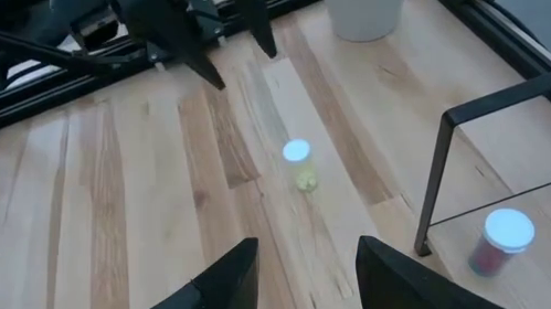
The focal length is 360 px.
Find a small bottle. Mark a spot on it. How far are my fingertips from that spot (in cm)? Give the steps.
Where the fingertips would meet: pixel (310, 253), depth ≈ 10.9 cm
Small bottle: pixel (509, 230), depth ≈ 21.7 cm
Ahead = object depth − fingertip depth = 21.7 − 10.9 = 10.8 cm
Right of the fingertips ≈ 13.2 cm
Down from the fingertips ≈ 0.4 cm
Distance = √(ahead² + right² + down²) = √(10.8² + 13.2² + 0.4²) = 17.1 cm
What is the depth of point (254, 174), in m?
0.42
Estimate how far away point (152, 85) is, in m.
0.56
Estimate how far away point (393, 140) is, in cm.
39.9
